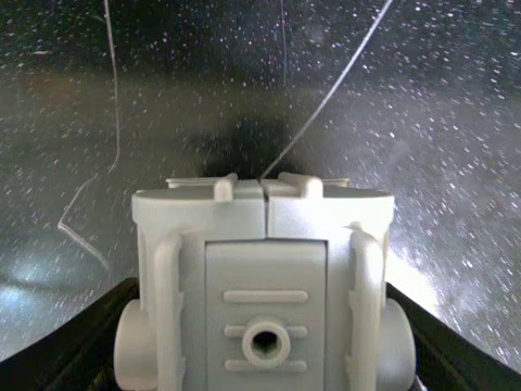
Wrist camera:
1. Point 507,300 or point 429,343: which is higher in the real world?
Point 429,343 is higher.
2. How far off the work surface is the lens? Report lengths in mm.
The camera is at 123 millimetres.
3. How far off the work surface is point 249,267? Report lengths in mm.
It's 56 millimetres up.
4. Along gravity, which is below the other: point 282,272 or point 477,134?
Point 477,134 is lower.
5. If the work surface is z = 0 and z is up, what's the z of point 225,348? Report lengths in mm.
Its height is 58 millimetres.
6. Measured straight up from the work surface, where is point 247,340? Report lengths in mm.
It's 60 millimetres up.
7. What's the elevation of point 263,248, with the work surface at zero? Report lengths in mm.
Its height is 55 millimetres.
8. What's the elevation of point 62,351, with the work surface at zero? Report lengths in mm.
Its height is 64 millimetres.
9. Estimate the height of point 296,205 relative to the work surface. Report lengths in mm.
It's 53 millimetres up.
